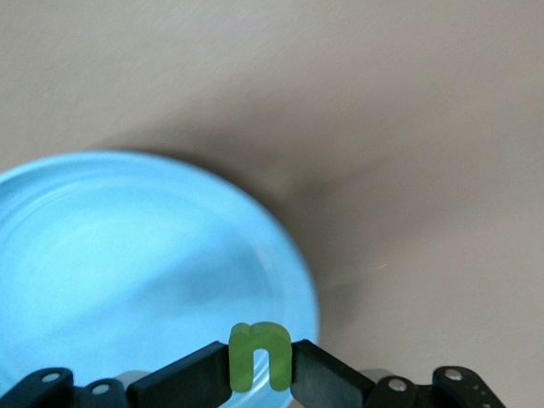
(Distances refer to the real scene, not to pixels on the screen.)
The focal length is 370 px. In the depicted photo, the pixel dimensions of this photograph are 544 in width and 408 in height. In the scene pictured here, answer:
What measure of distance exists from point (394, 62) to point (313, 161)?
2.52 inches

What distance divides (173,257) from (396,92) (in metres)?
0.147

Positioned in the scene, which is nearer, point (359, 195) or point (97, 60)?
point (97, 60)

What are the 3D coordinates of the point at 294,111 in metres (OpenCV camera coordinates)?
(0.012, -0.047, 0.186)

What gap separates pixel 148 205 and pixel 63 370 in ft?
0.318

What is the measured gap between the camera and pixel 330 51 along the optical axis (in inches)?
7.00

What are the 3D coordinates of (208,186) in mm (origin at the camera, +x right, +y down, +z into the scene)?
(-31, -8, 179)

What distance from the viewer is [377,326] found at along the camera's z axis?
233 mm

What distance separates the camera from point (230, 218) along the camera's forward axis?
19.1 cm

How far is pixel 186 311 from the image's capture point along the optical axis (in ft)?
0.692

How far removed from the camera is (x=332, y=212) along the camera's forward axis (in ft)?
0.672

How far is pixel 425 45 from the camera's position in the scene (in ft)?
0.592

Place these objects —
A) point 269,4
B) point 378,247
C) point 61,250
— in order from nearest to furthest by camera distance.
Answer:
point 269,4 < point 61,250 < point 378,247

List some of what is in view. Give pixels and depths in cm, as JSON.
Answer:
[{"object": "blue plate", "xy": [123, 256], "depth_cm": 19.8}]

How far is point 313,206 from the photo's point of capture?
7.99 inches

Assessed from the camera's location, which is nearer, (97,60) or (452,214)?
(97,60)

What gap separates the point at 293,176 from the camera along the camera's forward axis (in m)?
0.197

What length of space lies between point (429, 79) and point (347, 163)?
0.060 meters
